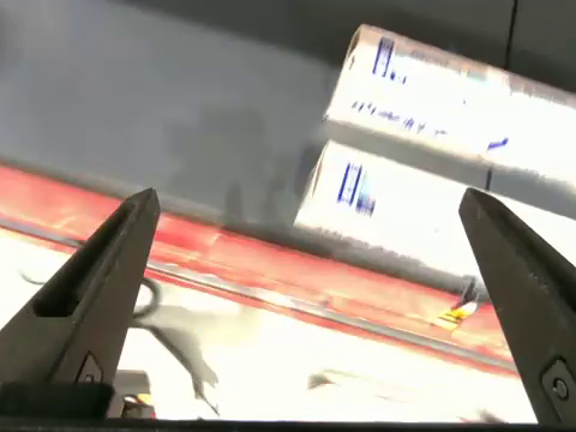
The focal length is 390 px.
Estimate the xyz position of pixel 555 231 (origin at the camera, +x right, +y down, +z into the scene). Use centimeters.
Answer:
(15.2, 0.9, 23.2)

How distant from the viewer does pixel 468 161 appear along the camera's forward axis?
28.8cm

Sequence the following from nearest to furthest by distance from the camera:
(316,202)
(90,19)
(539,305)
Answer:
(539,305), (316,202), (90,19)

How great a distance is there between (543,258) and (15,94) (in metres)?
0.313

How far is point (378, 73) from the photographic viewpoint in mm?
236

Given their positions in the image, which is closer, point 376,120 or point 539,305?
point 539,305

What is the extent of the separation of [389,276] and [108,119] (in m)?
0.218

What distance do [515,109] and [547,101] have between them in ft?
0.084

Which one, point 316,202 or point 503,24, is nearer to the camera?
point 316,202

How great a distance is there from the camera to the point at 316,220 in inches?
8.58

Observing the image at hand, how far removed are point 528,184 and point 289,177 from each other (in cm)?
16.8

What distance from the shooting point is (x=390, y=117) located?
0.803ft

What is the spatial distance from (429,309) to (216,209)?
0.159m

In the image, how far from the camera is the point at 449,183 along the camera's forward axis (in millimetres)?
235

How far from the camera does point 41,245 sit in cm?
26.5

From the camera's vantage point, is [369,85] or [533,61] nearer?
[369,85]

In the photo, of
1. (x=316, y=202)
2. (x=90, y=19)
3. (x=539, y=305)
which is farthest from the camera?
(x=90, y=19)

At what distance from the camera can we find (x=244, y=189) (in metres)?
0.267

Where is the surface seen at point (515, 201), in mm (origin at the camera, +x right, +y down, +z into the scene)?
(158, -10, 282)

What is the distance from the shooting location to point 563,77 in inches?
12.58

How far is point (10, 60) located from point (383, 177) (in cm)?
26.3

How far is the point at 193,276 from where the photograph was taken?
274 millimetres

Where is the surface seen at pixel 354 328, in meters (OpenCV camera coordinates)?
(0.046, 0.080, 0.284)
